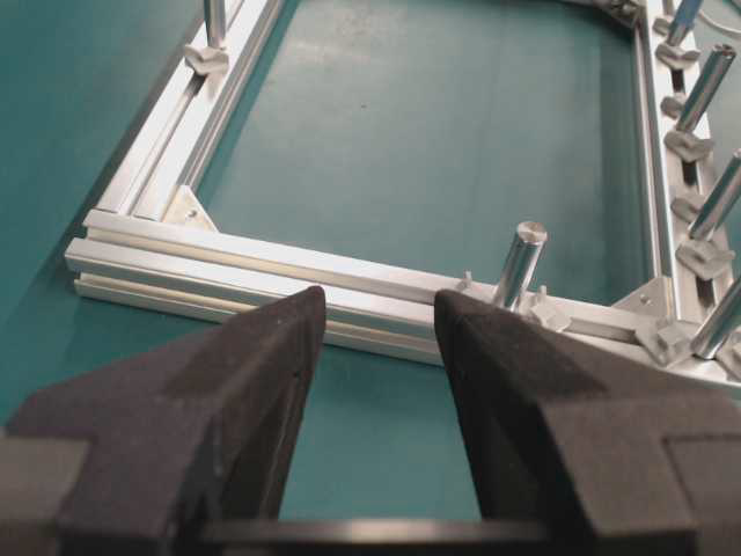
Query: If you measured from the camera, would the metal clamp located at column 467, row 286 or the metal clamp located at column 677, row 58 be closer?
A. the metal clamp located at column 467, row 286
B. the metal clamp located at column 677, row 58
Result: A
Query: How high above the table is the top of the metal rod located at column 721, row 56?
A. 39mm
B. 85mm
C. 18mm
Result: B
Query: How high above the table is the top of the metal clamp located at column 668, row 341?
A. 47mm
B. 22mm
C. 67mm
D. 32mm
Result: D
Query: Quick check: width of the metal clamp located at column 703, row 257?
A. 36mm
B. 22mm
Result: B
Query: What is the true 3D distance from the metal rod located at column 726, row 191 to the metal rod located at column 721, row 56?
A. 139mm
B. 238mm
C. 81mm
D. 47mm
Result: C
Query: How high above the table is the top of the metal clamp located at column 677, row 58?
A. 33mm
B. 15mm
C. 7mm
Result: A
